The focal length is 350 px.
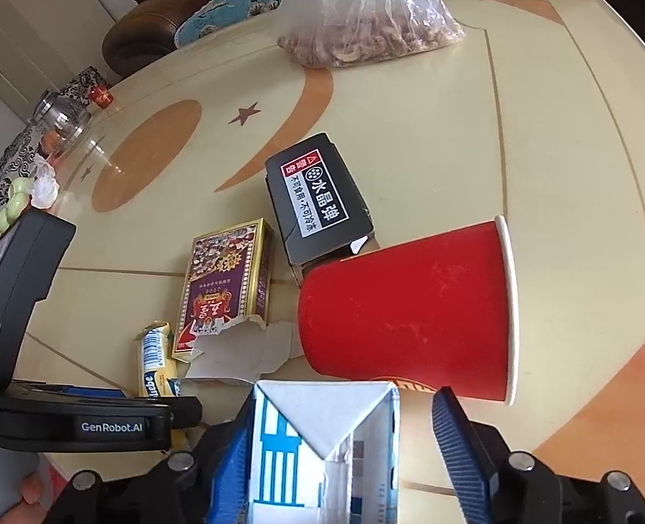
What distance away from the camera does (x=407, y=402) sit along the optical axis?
0.520 ft

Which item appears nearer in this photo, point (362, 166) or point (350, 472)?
point (350, 472)

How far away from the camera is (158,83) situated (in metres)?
0.57

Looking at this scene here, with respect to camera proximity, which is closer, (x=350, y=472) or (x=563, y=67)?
(x=350, y=472)

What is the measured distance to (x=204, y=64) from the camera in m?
0.51

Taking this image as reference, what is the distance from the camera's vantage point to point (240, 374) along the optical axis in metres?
0.19

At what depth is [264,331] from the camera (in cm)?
20.4

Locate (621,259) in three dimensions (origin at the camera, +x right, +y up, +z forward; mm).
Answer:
(170, 8, 146)

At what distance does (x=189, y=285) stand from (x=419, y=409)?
16.2 centimetres

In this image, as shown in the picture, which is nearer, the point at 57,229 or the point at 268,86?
the point at 57,229

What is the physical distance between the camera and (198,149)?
349mm

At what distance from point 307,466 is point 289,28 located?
0.42 metres

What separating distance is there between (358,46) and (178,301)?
11.60 inches

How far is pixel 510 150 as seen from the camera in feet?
0.68

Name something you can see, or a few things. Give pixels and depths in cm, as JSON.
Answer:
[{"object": "carton", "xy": [327, 491], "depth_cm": 8.1}]

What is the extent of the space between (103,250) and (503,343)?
390 millimetres

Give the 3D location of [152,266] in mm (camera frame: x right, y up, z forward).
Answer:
(-151, 0, 284)

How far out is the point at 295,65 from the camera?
1.211 ft
